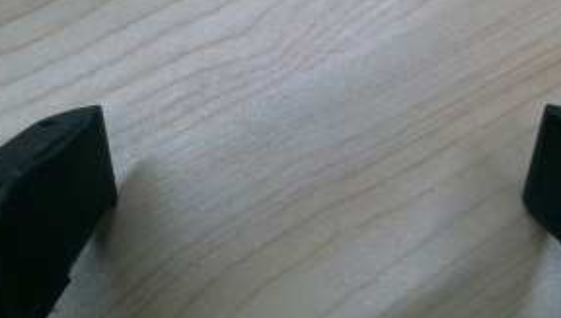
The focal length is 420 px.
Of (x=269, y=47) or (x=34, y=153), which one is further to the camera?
(x=269, y=47)

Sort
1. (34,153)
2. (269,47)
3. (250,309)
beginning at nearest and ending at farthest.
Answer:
1. (34,153)
2. (250,309)
3. (269,47)

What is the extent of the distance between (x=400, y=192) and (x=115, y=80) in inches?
2.91

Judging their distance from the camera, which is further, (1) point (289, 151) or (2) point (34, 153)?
(1) point (289, 151)

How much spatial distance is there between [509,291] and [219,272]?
0.198 ft

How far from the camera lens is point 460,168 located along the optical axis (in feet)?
0.32

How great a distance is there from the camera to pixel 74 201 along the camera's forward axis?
71 millimetres

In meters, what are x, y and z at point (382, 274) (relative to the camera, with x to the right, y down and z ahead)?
(0.021, 0.024, 0.090)

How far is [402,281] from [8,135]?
96 mm

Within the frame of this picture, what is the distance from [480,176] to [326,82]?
0.04 meters

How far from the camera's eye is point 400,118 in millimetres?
101

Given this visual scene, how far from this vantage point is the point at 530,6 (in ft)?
0.37

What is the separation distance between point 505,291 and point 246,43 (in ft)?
0.27

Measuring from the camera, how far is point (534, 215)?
9.1cm

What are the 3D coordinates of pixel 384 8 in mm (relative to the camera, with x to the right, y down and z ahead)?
(28, -41, 112)

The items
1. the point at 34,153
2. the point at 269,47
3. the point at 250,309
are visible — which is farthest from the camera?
the point at 269,47

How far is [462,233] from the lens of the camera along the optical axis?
0.09 meters

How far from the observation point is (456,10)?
4.38 inches

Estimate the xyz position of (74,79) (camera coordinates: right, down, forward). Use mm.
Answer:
(-51, -20, 106)

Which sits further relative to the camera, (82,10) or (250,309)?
(82,10)

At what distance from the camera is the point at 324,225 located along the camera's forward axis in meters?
0.09

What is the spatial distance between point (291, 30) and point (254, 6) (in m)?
0.01

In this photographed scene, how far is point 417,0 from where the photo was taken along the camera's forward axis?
0.369 ft
